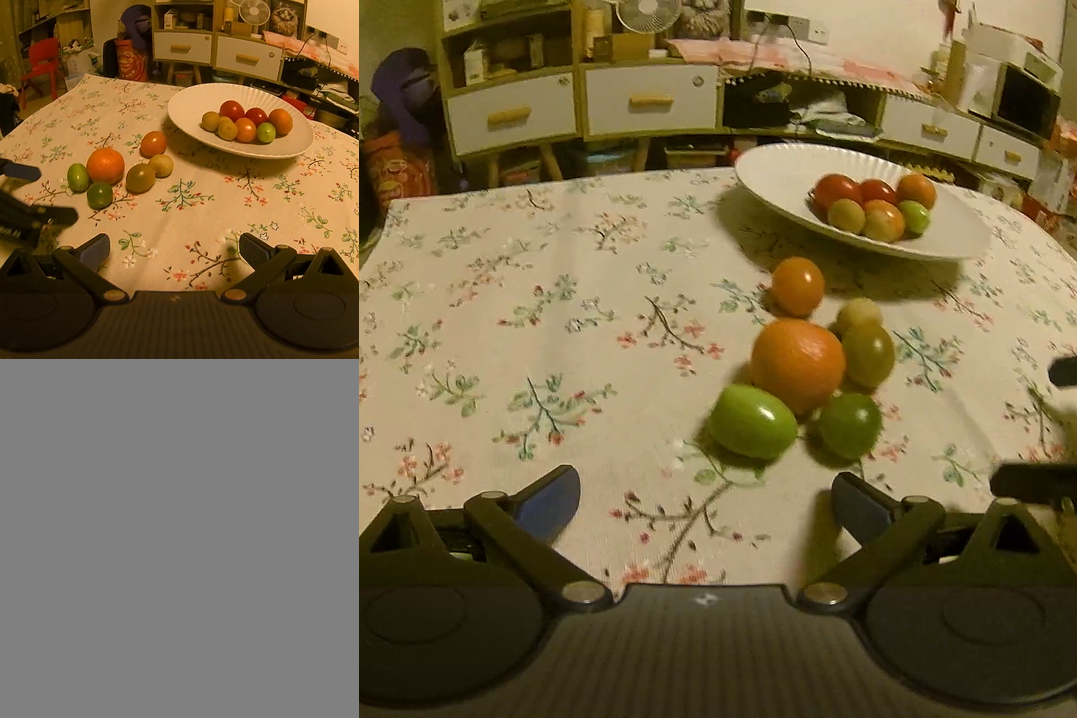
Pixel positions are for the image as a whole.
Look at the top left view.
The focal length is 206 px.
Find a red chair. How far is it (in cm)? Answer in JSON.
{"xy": [40, 64], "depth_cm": 116.9}
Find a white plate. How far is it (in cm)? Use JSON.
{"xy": [294, 146], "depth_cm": 21.9}
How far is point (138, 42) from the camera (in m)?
1.091
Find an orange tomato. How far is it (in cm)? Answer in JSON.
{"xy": [153, 143], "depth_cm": 24.0}
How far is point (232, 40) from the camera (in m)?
0.852
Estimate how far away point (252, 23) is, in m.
0.824
